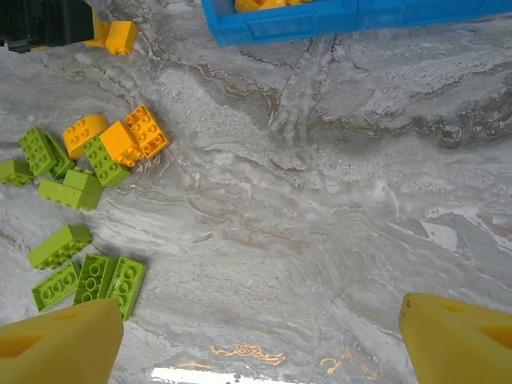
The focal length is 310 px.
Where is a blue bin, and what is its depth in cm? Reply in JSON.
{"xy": [318, 18], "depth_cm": 30.8}
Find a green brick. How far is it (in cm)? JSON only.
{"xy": [70, 239], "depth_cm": 35.1}
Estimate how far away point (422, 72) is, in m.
0.323
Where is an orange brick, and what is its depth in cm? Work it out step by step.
Pixel: (118, 140)
Edge pixels: (110, 127), (133, 165)
Size in the image = √((133 - 110)² + (165 - 127)²) = 44 px
Real size ≈ 5.1 cm
Distance = focal length × real size / size in the image = 310 × 5.1 / 44 = 35.9 cm
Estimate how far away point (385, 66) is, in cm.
33.3
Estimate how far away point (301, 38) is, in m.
0.340
